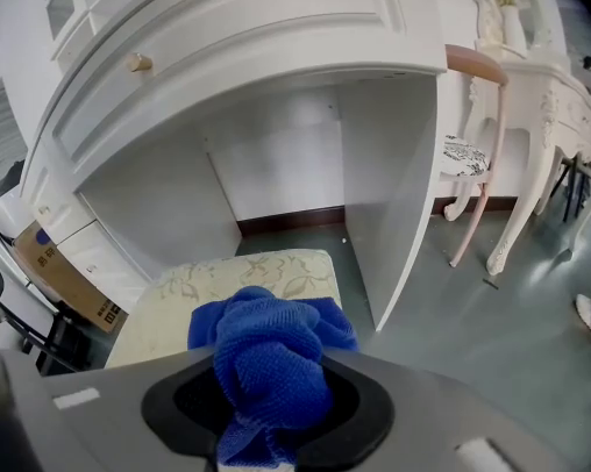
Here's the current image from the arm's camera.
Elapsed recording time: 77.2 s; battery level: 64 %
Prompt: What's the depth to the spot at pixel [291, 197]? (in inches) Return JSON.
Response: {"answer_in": 34.1}

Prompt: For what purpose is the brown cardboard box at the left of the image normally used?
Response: Storing or transporting goods

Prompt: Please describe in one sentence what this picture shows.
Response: A gripper holds a blue cloth above a cream, floral-patterned seat in front of a white desk with drawers, with other pale furniture standing on a grey-green floor.

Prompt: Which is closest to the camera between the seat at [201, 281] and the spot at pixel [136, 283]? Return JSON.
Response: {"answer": "seat at [201, 281]"}

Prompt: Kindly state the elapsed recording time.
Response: 77.2 s

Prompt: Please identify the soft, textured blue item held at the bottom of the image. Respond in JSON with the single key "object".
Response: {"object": "cloth"}

